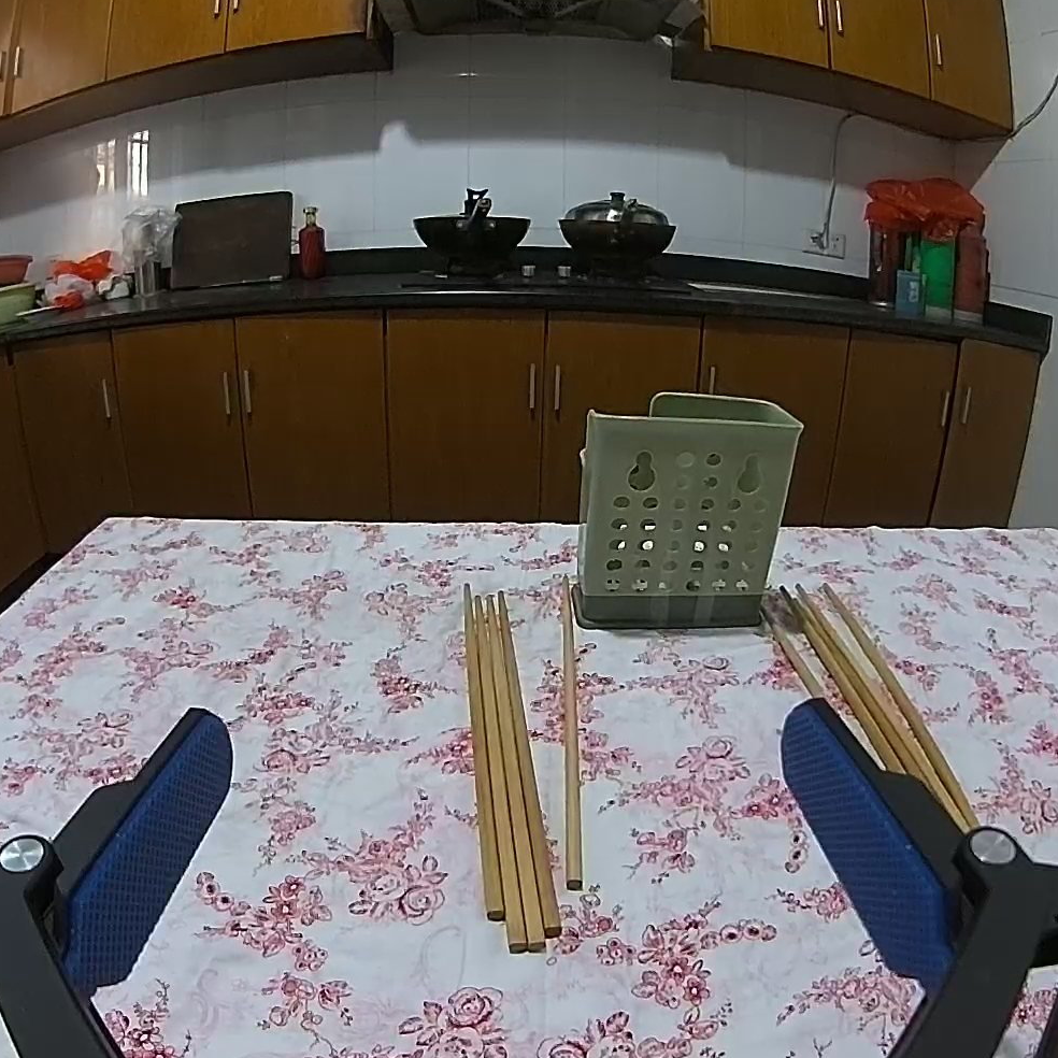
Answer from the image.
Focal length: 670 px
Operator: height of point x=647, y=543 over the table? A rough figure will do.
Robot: 2 inches
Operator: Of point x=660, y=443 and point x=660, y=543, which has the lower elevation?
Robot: Point x=660, y=543
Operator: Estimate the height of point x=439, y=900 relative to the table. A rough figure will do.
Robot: 0 inches
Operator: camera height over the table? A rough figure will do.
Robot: 9 inches
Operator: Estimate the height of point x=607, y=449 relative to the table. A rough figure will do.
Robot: 5 inches
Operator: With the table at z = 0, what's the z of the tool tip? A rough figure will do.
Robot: 6 inches
